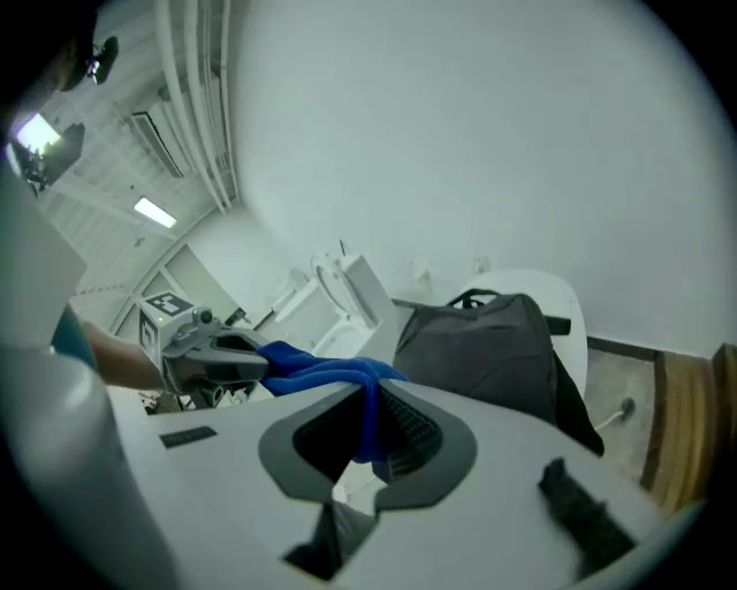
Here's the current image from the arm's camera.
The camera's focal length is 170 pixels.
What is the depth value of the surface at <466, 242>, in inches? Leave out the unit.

27.9

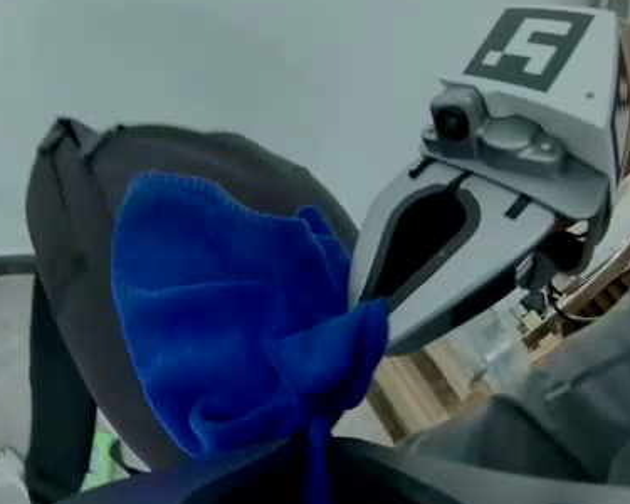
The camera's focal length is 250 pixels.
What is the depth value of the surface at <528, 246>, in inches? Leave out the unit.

3.6

